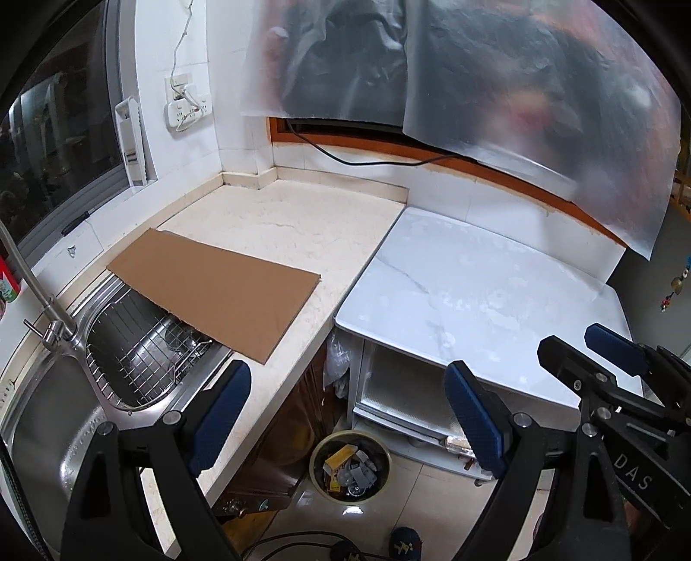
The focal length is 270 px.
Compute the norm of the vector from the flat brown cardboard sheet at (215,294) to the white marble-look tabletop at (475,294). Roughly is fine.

41 cm or so.

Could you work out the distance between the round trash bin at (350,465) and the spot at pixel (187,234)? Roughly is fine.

That's roughly 80 cm.

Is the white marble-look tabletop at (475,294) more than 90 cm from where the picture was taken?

nope

